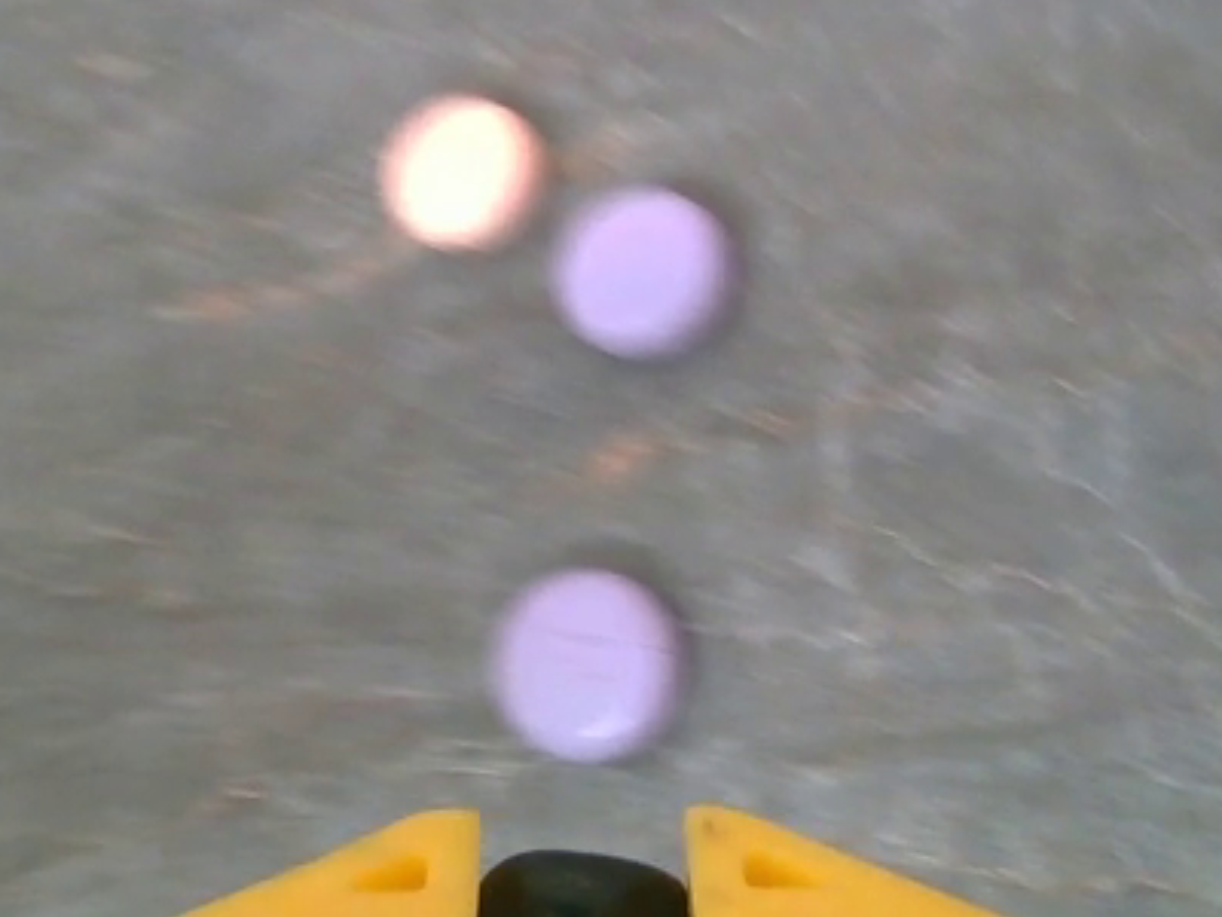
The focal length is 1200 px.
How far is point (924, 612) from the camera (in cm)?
29.6
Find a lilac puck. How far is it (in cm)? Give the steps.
Pixel: (588, 655)
Endpoints: (573, 760), (599, 572)
Size in the image = sqrt((599 - 573)**2 + (760 - 572)**2) = 190 px
True size ~ 4.8 cm
Distance from the camera = focal length * true size / size in the image = 1200 * 4.8 / 190 = 30.3 cm
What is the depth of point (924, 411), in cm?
31.1
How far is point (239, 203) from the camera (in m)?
0.426
